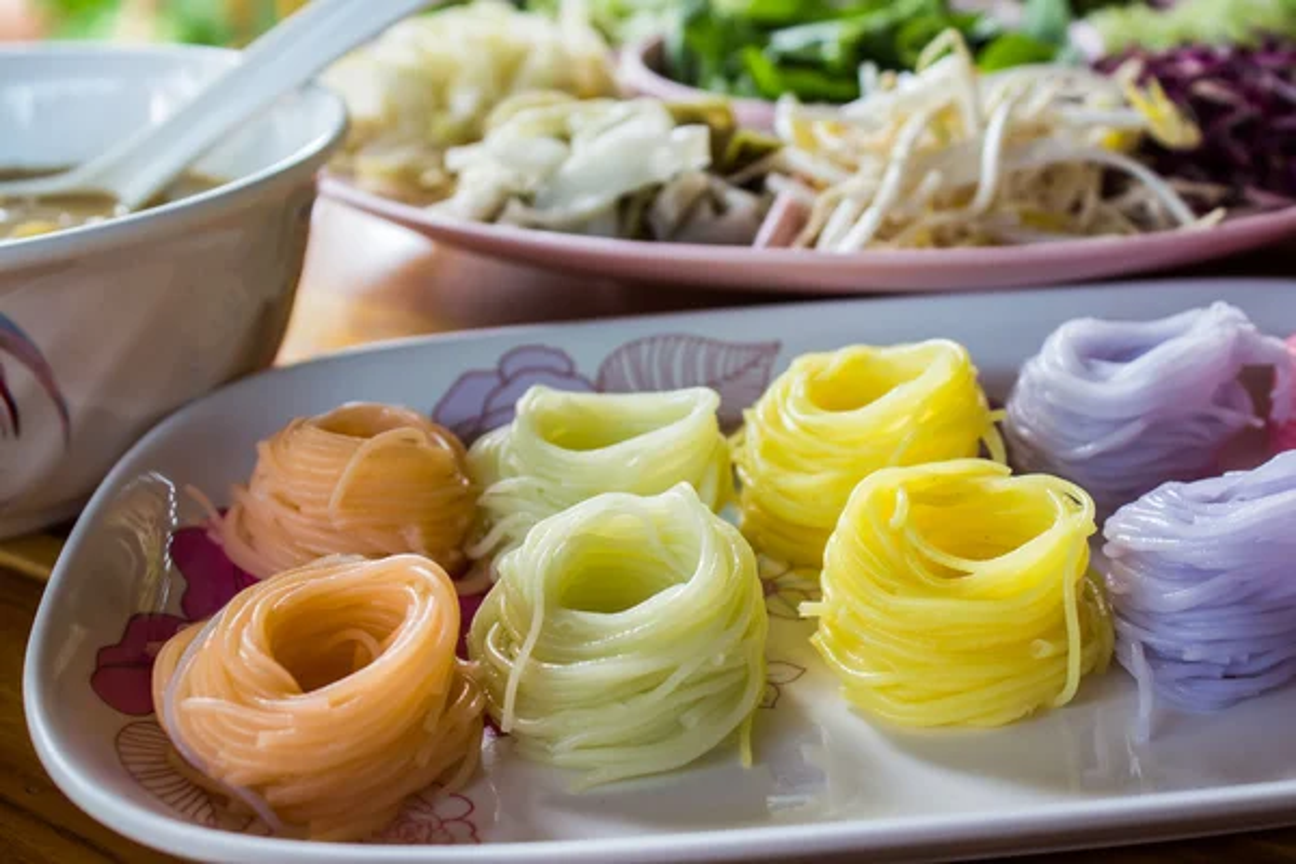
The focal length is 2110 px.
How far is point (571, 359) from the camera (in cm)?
40.8
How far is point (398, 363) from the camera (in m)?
0.407
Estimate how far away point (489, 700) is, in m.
0.329
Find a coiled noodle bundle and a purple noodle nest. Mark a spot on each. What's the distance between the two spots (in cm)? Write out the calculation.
Coiled noodle bundle: at (327, 694), depth ≈ 31.2 cm
Purple noodle nest: at (1141, 400), depth ≈ 37.3 cm
Offset across the image ≈ 14.2 cm
Depth offset = 37.3 − 31.2 = 6.1 cm
Total distance = √(offset across the image² + depth offset²) = √(14.2² + 6.1²) = 15.5 cm
